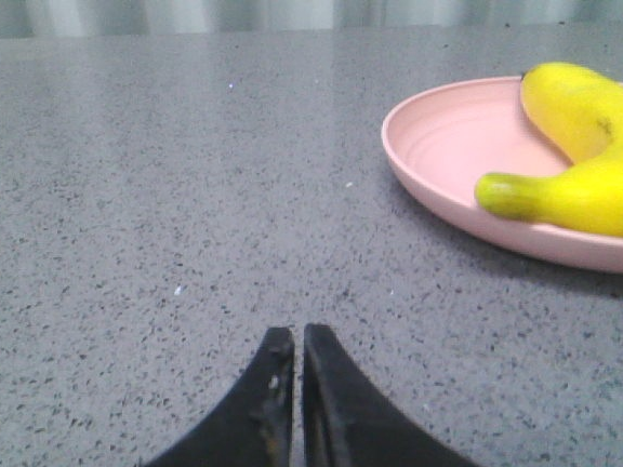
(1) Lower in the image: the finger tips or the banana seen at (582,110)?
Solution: the finger tips
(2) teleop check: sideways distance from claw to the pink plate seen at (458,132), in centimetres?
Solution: 10.5 centimetres right
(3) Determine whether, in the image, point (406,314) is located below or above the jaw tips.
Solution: above
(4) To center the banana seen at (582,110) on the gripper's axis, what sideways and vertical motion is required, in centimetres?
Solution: 15.1 centimetres right, 3.6 centimetres up
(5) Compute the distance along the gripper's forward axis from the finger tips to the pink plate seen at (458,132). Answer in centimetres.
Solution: 23.8 centimetres
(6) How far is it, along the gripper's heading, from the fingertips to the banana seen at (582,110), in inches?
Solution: 7.2 inches
